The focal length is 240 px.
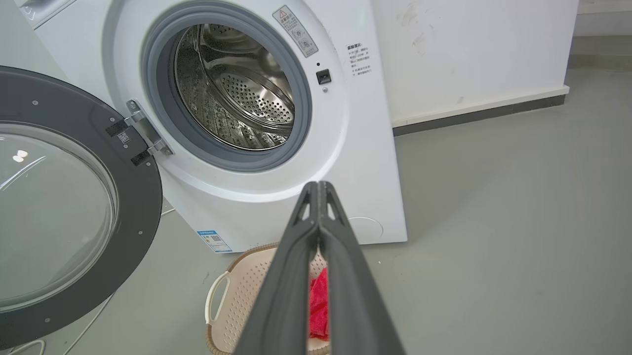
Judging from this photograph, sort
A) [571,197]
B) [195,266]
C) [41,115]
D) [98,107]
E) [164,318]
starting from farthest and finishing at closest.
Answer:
[195,266]
[164,318]
[571,197]
[98,107]
[41,115]

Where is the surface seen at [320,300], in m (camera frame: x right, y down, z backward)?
(0.014, 0.266, -0.519)

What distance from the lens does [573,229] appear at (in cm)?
54.7

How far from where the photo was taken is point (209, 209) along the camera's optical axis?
666 millimetres

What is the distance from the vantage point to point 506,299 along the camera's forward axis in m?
0.493

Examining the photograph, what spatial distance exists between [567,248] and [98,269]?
100.4 centimetres

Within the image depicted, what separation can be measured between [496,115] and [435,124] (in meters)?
0.230

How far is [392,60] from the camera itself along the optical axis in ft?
2.951

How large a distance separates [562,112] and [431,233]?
0.743 meters

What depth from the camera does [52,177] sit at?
404 mm

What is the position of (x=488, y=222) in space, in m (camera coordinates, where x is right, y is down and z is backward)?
(0.464, 0.124, -0.637)

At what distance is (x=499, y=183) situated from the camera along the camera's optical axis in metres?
0.722

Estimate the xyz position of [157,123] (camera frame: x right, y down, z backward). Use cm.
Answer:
(-34.7, -11.8, -53.7)

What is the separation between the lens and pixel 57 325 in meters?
0.442

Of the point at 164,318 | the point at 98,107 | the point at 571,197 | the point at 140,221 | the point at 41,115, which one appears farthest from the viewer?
the point at 164,318

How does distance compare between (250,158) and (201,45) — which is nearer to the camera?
(250,158)

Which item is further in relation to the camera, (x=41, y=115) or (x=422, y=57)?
(x=422, y=57)

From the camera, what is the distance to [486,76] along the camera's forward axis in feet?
2.886

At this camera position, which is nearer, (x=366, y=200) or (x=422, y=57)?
(x=366, y=200)

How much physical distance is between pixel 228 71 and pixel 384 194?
642 mm

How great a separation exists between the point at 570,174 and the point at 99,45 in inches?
45.97

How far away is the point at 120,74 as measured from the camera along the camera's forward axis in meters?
0.478

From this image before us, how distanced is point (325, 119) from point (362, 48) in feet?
0.463
